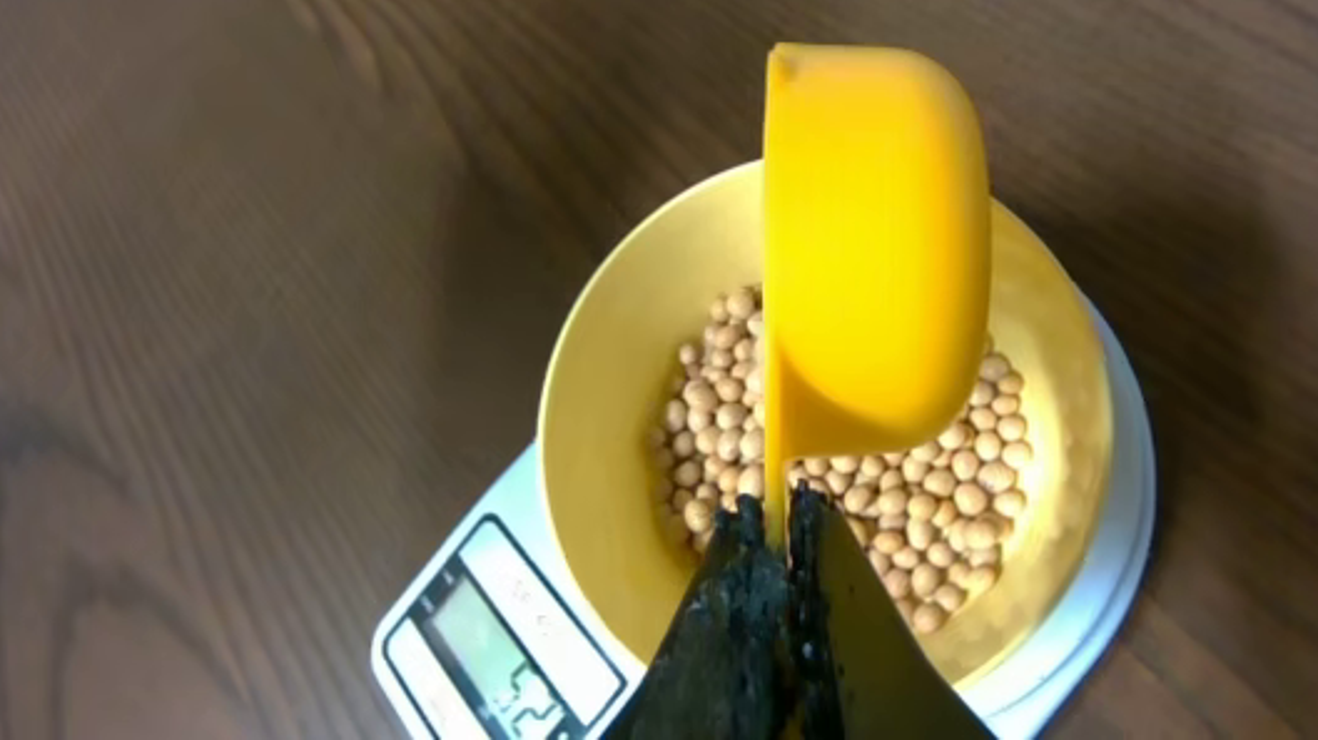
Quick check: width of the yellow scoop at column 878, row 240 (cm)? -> Approximately 3.0 cm.
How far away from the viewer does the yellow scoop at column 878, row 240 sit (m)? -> Depth: 0.101 m.
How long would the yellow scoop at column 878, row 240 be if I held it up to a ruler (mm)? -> 57 mm or so.
